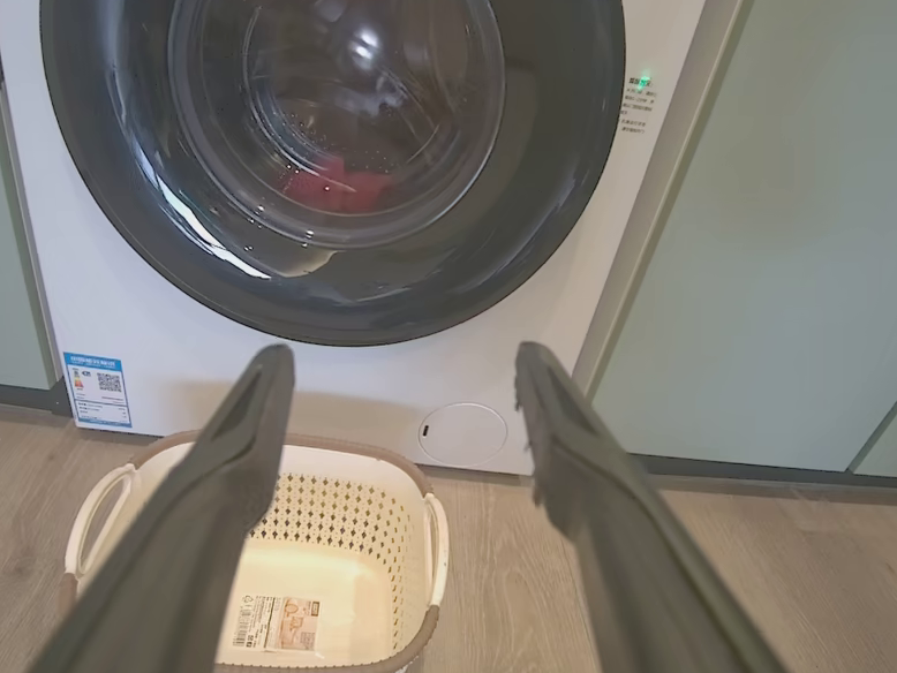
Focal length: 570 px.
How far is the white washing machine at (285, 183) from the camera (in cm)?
55.7
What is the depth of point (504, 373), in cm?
66.5
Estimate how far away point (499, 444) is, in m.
0.73
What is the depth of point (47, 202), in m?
0.56
